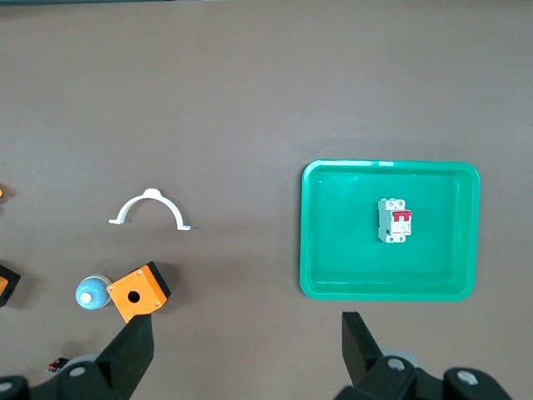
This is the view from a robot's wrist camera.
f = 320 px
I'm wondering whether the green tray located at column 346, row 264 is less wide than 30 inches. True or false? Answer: True.
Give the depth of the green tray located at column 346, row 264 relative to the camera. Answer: Approximately 63.2 centimeters.
